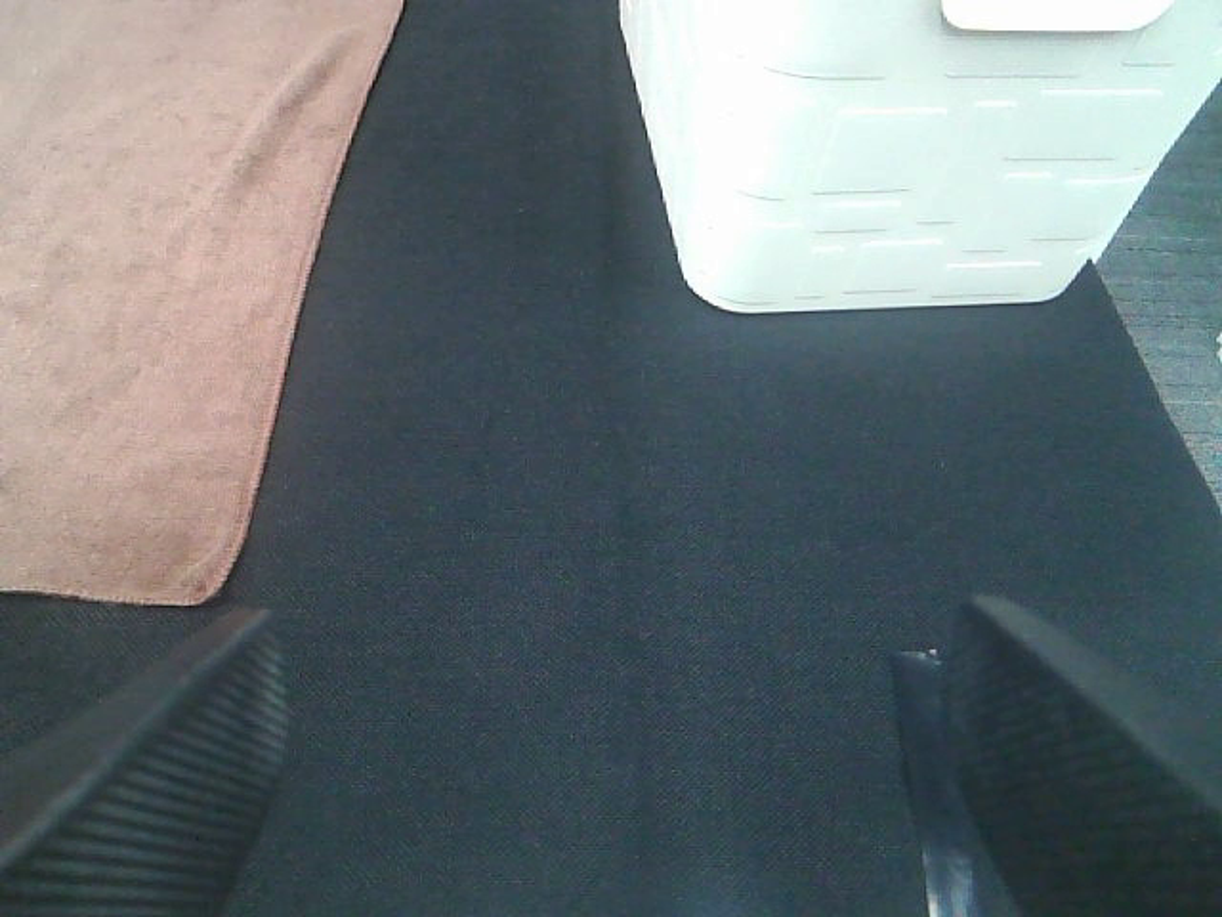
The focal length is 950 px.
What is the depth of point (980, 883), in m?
0.33
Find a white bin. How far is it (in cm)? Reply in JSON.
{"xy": [898, 172], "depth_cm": 40.9}
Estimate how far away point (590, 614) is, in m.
0.38
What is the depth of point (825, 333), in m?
0.48
